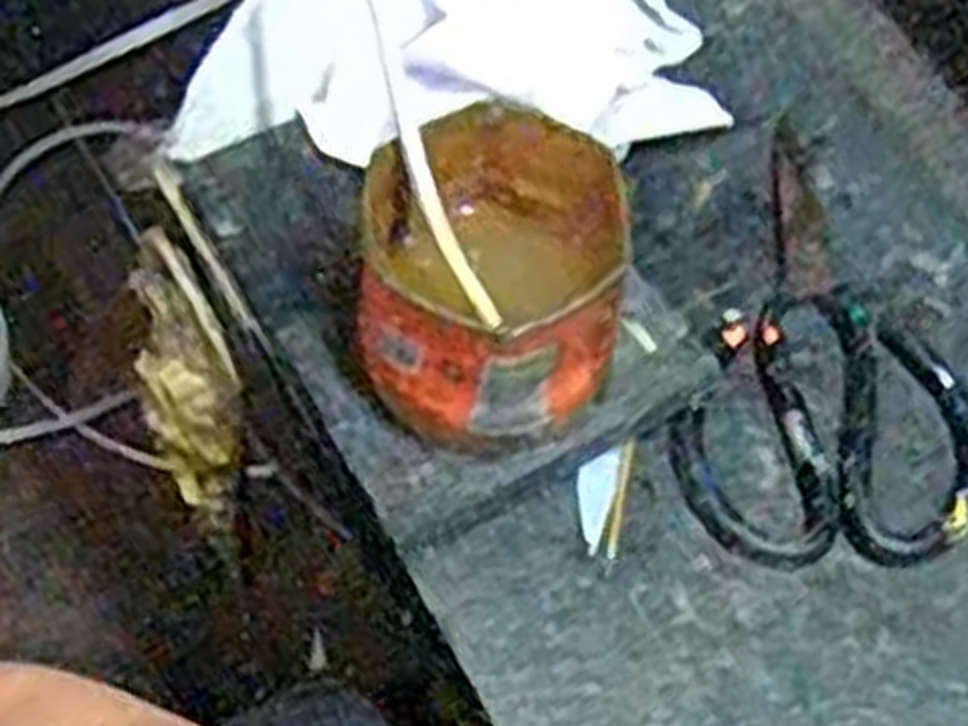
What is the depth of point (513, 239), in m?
0.423
